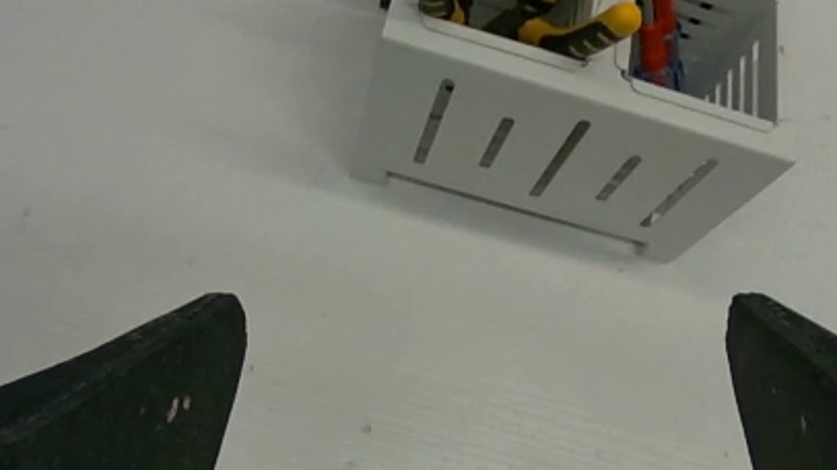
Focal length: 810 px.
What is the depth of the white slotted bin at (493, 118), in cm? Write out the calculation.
True span ~ 17.2 cm
Edge pixels: (388, 17), (778, 125)
Span in pixels = sqrt((778 - 388)**2 + (125 - 17)**2) = 405 px
Distance = focal length * true span / span in pixels = 810 * 17.2 / 405 = 34.4 cm
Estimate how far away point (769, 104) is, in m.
0.365
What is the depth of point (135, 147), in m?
0.405
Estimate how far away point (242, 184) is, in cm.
41.3
